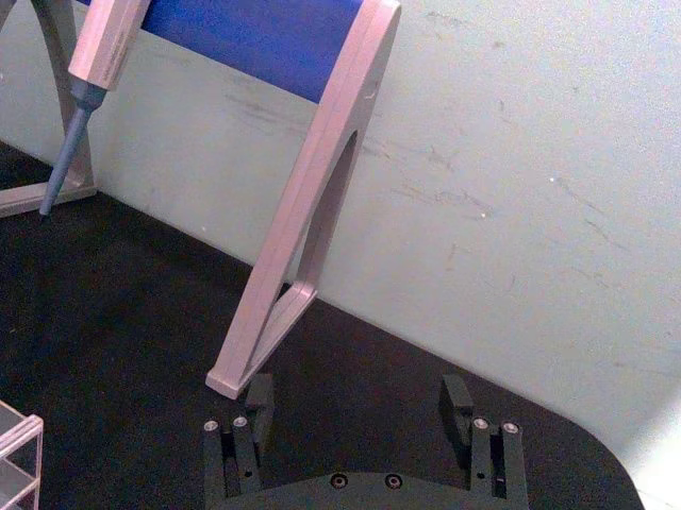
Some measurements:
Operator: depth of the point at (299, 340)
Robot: 37.7 cm
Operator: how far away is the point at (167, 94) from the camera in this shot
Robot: 42.8 cm
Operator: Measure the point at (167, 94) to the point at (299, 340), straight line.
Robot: 28.5 cm
